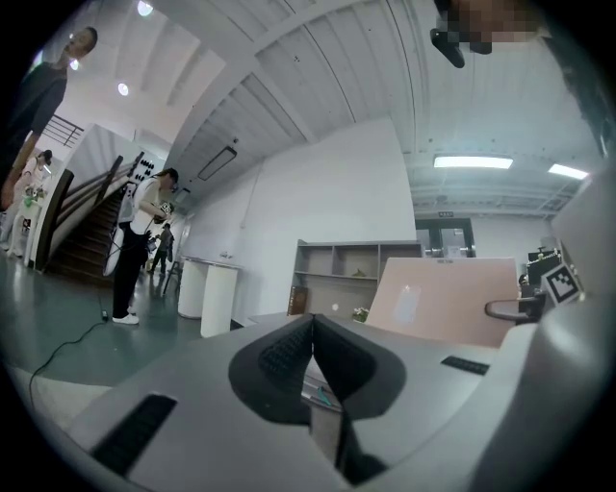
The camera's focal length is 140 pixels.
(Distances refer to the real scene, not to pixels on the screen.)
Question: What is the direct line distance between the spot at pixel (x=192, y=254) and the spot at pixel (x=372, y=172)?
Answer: I'd say 12.5 feet.

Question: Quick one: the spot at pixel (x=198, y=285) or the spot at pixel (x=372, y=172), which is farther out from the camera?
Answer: The spot at pixel (x=198, y=285) is more distant.

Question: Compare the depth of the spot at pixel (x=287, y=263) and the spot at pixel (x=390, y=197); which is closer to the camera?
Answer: That's the spot at pixel (x=390, y=197).

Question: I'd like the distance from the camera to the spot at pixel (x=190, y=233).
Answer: I'd estimate 11.1 feet.

